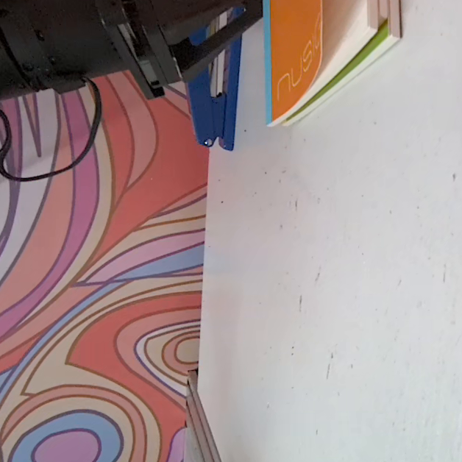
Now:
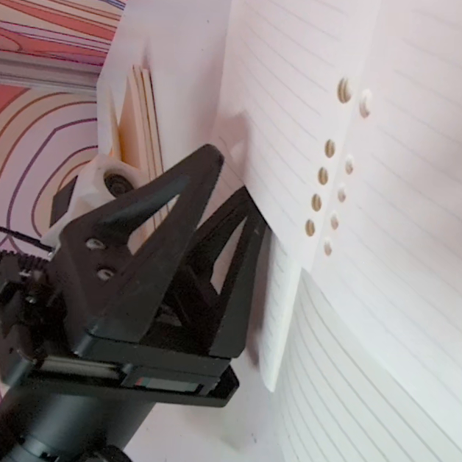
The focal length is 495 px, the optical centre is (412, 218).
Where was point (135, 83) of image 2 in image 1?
out of view
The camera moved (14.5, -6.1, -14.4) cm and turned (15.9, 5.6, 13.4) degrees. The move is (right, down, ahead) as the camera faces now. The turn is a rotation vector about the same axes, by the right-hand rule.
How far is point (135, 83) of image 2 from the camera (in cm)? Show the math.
In image 1: out of view, so can't triangulate
Depth ~ 46.8 cm
